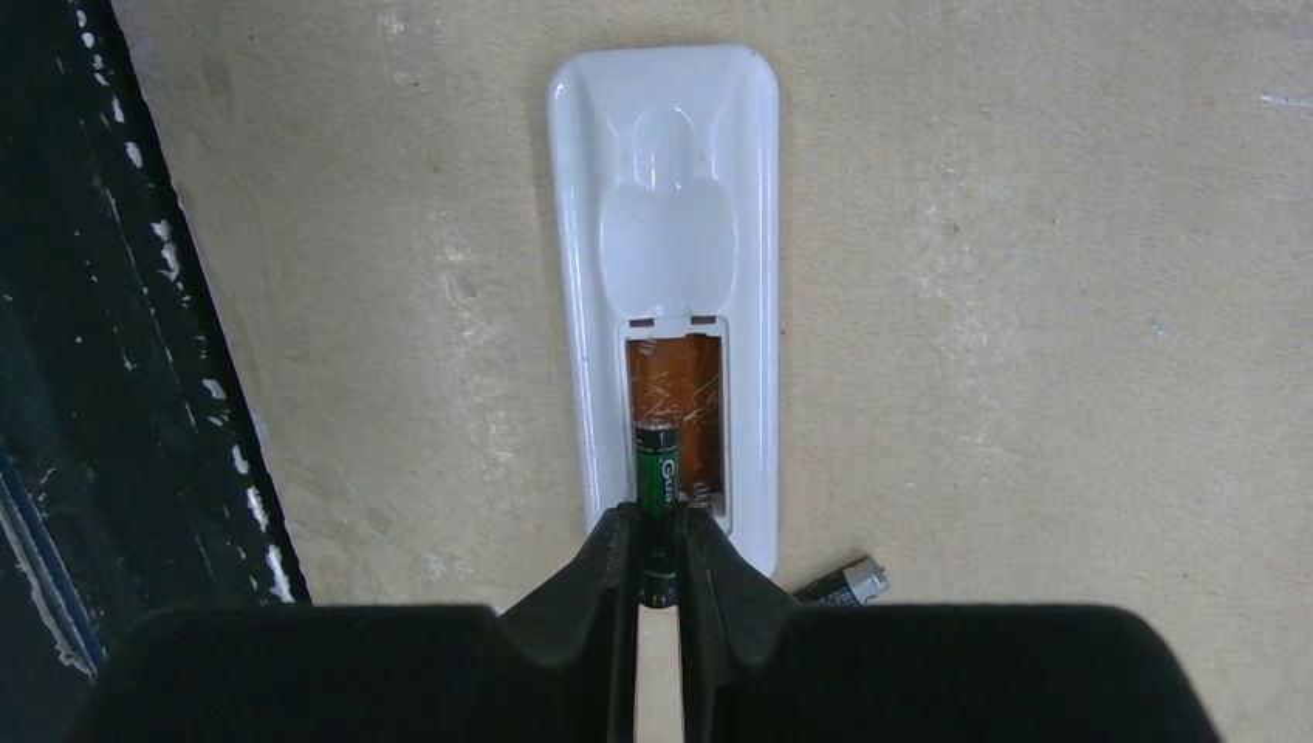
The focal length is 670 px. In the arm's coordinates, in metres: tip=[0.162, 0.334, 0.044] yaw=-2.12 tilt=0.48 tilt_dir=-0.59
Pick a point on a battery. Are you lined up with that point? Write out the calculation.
Battery: pixel (654, 432)
Where the gripper would land: (660, 499)
Gap right in the picture ≈ -0.002 m
Gap up in the picture ≈ 0.018 m
Picture right, in the arm's axes = (cos(yaw), sin(yaw)) = (cos(-2.12), sin(-2.12)) = (-0.522, -0.853)
Picture up, in the arm's axes = (-sin(yaw), cos(yaw)) = (0.853, -0.522)
Move = gap right × picture right + gap up × picture up = -0.002 × (-0.522, -0.853) + 0.018 × (0.853, -0.522) = (0.016, -0.008) m
Goal = tip + move = (0.162, 0.334) + (0.016, -0.008) = (0.178, 0.326) m
Length of the move = √(0.016² + (-0.008)²) = 0.018 m
Lined up (within 0.02 m)? 0.018 < 0.02, so yes
